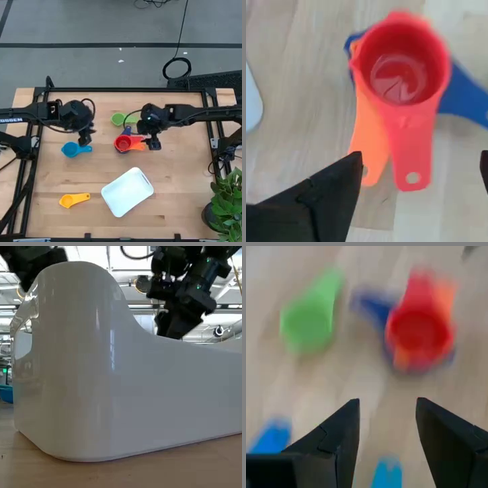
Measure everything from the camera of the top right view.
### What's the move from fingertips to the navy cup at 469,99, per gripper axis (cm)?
5.1 right, then 0.7 up, then 9.0 forward

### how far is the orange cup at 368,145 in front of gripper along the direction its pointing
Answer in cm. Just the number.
6.1

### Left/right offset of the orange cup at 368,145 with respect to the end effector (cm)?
3.6 left

